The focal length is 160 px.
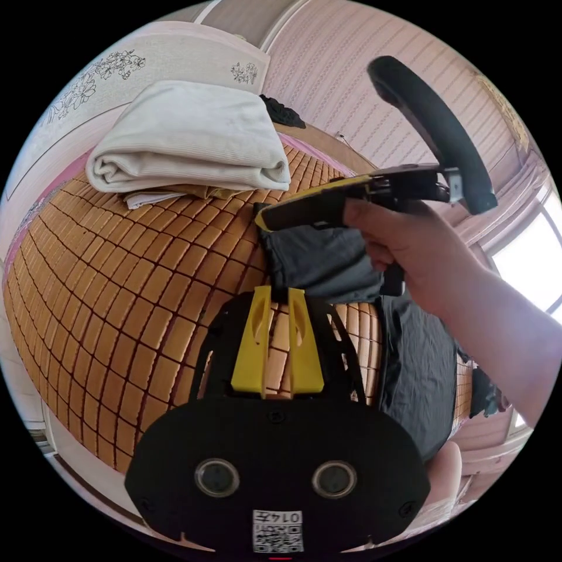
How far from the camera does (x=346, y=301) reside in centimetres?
23.2

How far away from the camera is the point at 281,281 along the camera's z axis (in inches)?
8.13

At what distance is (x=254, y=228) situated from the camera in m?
0.23

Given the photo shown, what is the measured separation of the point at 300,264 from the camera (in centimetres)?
22.7

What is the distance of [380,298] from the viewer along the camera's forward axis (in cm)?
26.3

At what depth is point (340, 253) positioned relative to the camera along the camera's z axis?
0.868 ft

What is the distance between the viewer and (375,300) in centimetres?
26.2
